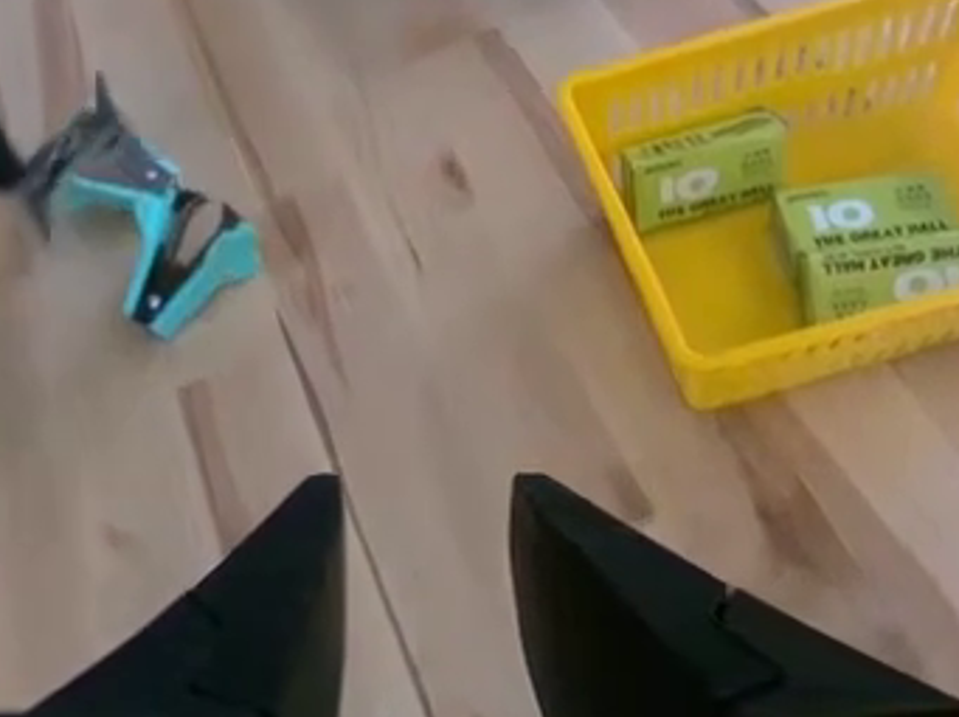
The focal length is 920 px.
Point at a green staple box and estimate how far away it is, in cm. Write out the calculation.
Location: (698, 172)
Opposite edges: (696, 131), (719, 209)
Span in the image = sqrt((719 - 696)**2 + (209 - 131)**2) = 81 px
Real span ~ 2.8 cm
Distance from the camera = focal length * real span / span in the image = 920 * 2.8 / 81 = 31.8 cm
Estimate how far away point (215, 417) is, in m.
0.325
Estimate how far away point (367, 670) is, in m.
0.273
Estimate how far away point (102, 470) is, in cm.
32.4
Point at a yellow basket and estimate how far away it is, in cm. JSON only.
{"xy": [957, 77], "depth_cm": 30.9}
